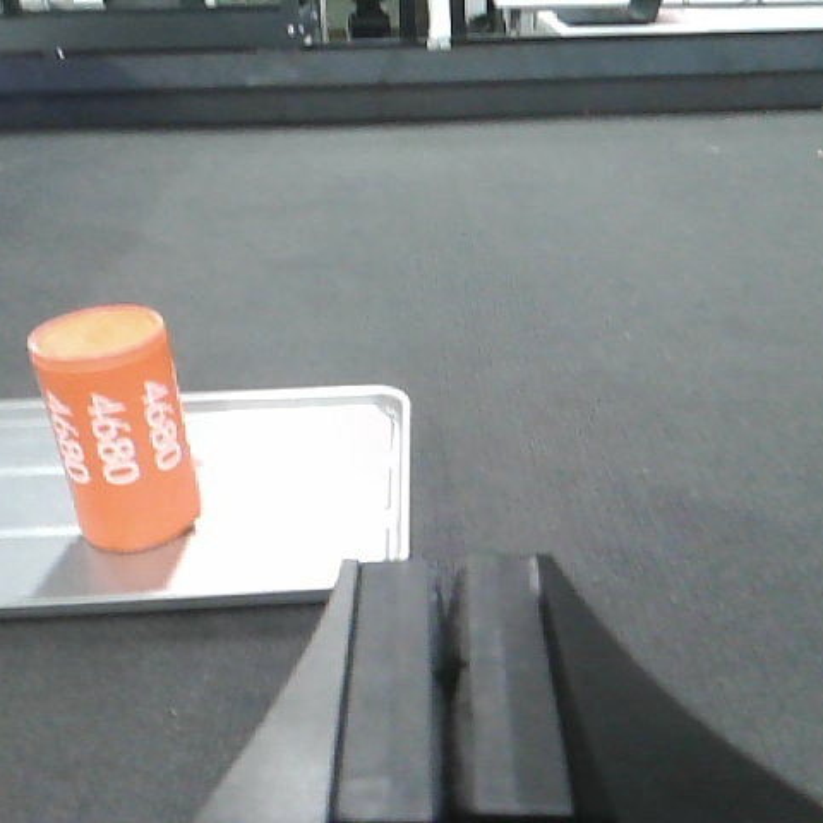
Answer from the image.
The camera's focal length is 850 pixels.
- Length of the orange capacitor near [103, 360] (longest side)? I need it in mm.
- I'd say 92 mm.
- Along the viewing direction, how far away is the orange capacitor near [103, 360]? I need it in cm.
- I'd say 28.6 cm.
